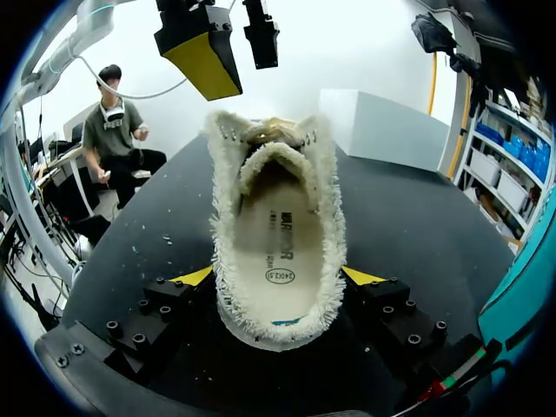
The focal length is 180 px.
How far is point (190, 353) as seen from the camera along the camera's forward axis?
0.244 ft

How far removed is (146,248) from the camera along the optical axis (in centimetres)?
13.5

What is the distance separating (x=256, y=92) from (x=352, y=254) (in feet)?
5.062

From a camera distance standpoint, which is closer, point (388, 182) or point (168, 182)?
point (168, 182)

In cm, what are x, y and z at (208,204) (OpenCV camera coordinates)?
(-7.8, -0.2, 19.5)

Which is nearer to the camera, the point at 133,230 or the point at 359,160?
the point at 133,230

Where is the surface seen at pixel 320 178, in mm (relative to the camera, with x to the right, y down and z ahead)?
(25, -16, 106)

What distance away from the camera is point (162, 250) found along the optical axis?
0.447 ft

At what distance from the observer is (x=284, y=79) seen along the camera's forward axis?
4.082 feet

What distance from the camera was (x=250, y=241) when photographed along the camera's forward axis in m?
0.124

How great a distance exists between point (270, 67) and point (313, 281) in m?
0.174

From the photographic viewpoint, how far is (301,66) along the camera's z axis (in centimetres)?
117.1

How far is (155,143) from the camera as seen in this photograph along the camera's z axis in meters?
1.488

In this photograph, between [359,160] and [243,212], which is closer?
[243,212]

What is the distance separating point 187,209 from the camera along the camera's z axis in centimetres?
18.5

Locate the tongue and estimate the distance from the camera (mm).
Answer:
(273, 152), 119 mm

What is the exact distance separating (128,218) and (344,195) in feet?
0.897

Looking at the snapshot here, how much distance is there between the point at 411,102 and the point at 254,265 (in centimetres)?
201.8
